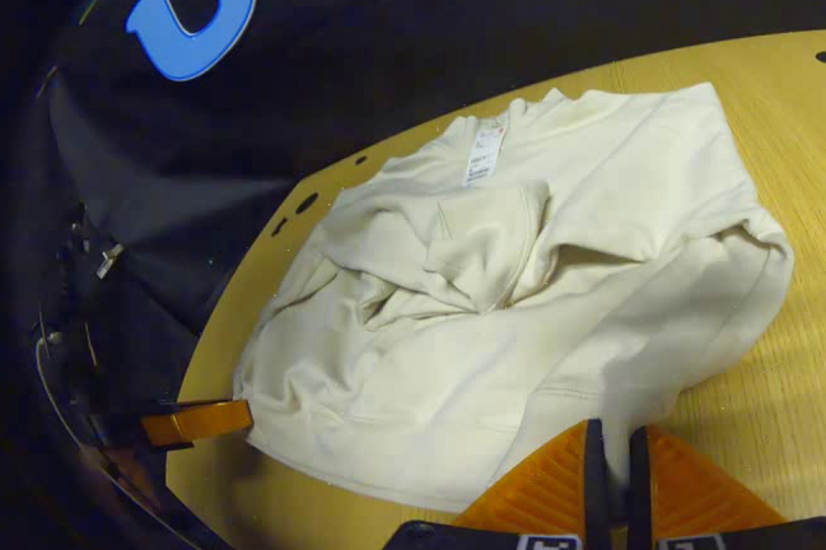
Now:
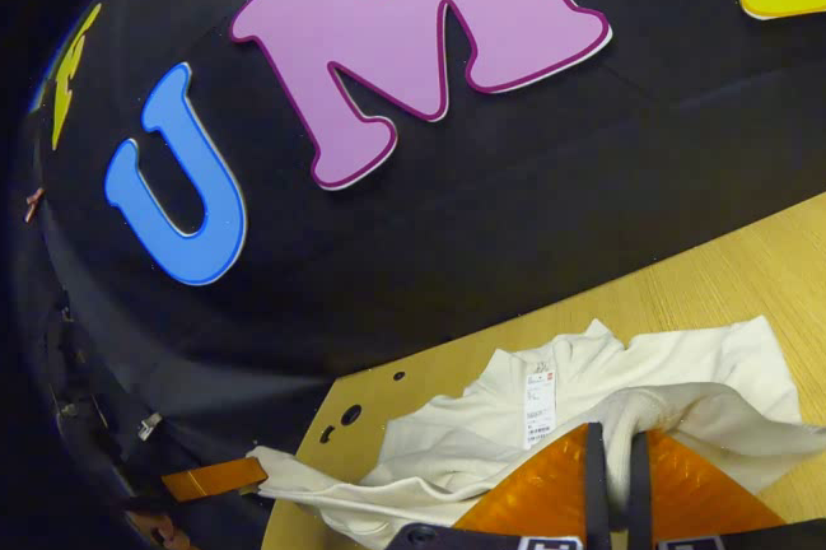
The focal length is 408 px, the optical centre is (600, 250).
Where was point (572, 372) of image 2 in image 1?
[522, 124]
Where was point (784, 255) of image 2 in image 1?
[740, 62]
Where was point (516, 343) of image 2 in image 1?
[478, 113]
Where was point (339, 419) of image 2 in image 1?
[294, 210]
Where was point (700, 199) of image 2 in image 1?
[669, 8]
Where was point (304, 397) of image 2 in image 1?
[265, 203]
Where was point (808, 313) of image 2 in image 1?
[751, 96]
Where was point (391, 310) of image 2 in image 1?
[367, 88]
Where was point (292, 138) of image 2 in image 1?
out of view
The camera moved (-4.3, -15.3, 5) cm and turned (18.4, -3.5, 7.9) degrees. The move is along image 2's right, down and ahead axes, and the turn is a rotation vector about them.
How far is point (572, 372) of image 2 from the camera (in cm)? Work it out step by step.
Same point in image 1: (522, 124)
Lens distortion: too large to triangulate
Depth by eye ≈ 44.5 cm
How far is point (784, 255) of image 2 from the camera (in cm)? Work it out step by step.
Same point in image 1: (740, 62)
Lens distortion: too large to triangulate
Depth by eye ≈ 47.2 cm
